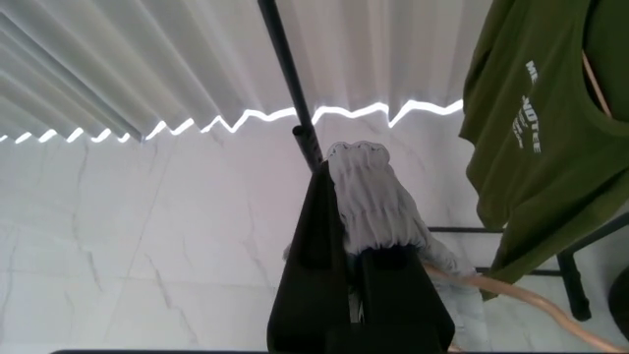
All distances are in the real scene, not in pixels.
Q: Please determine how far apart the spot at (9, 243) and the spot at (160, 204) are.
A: About 0.85 metres.
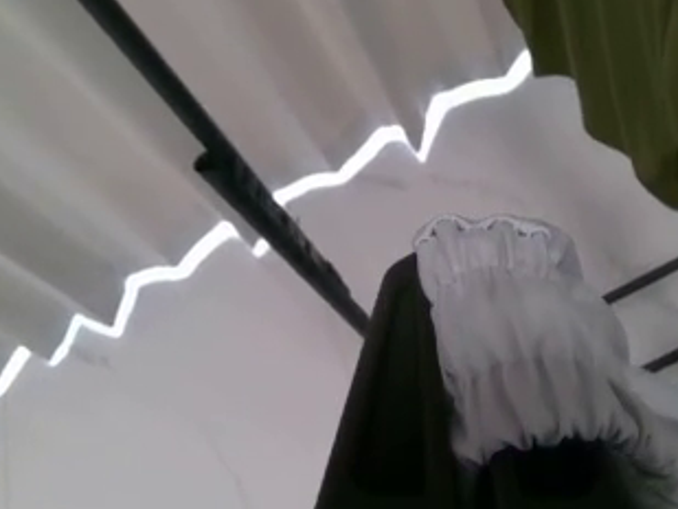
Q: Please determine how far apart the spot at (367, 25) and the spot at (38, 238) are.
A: About 0.78 metres.
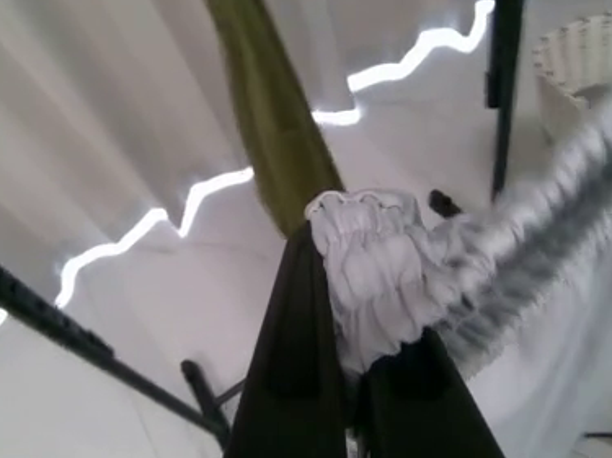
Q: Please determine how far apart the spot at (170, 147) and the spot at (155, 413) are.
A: About 0.67 metres.
